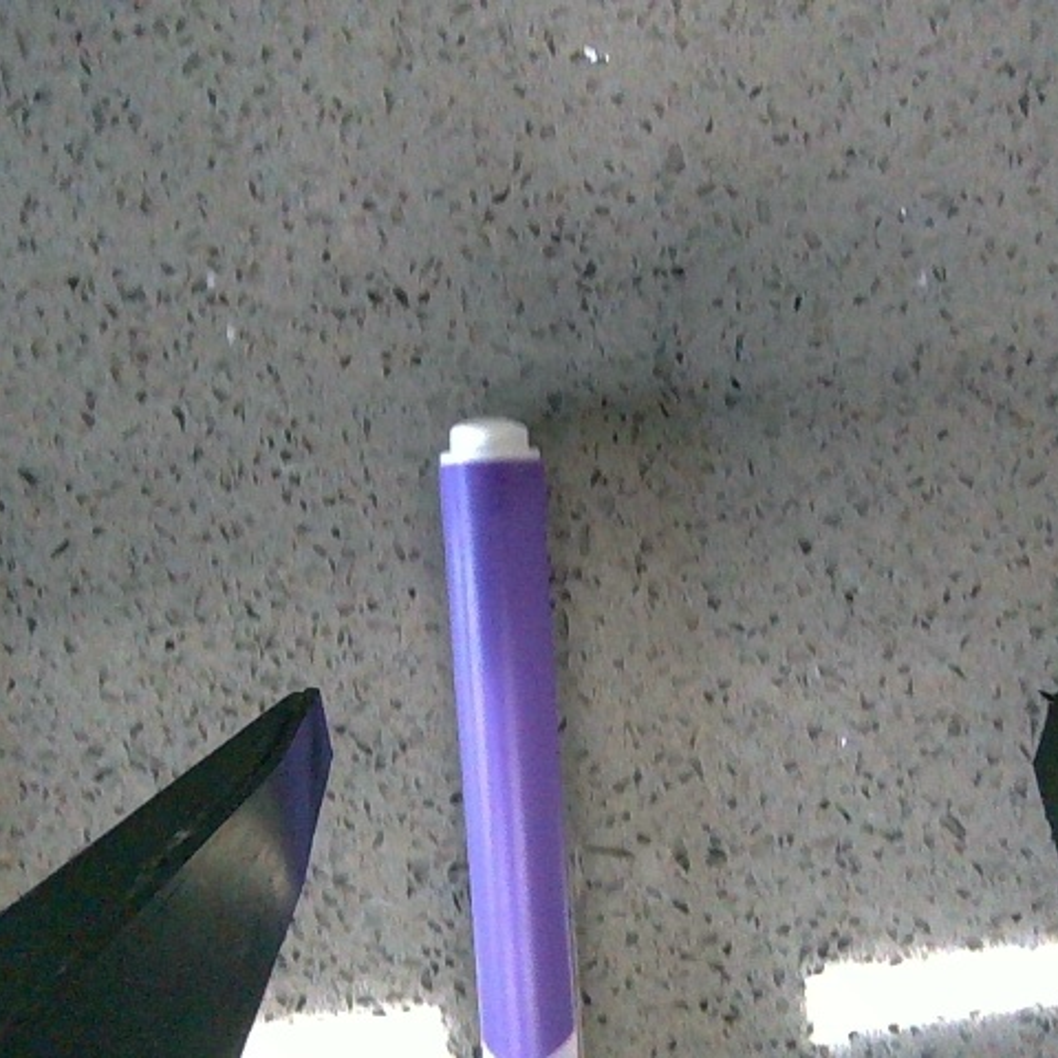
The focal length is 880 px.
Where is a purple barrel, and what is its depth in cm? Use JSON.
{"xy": [505, 774], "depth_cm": 13.3}
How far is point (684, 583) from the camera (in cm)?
14.3
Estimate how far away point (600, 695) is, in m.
0.144
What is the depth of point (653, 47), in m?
0.137
